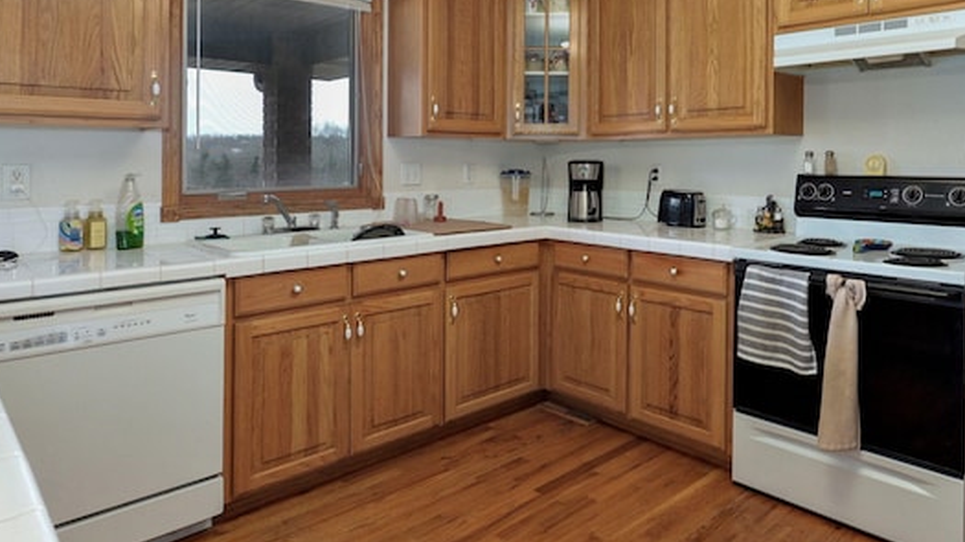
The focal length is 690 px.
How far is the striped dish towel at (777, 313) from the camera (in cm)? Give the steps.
Edges: (778, 267), (778, 369)
Actual size ≈ 35.0 cm
Size in the image = 369 - 267 = 102 px
Distance = focal length · actual size / size in the image = 690 · 35.0 / 102 = 236.8 cm
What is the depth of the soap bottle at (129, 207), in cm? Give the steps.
Edges: (130, 173), (129, 249)
Actual size ≈ 27.2 cm
Size in the image = √((130 - 129)² + (249 - 173)²) = 76 px
Distance = focal length · actual size / size in the image = 690 · 27.2 / 76 = 246.9 cm
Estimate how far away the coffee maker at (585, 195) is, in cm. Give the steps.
Edges: (585, 159), (585, 223)
Actual size ≈ 32.2 cm
Size in the image = 223 - 159 = 64 px
Distance = focal length · actual size / size in the image = 690 · 32.2 / 64 = 347.2 cm
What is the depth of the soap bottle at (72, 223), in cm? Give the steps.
Edges: (70, 201), (70, 251)
Actual size ≈ 17.0 cm
Size in the image = 251 - 201 = 50 px
Distance = focal length · actual size / size in the image = 690 · 17.0 / 50 = 234.6 cm
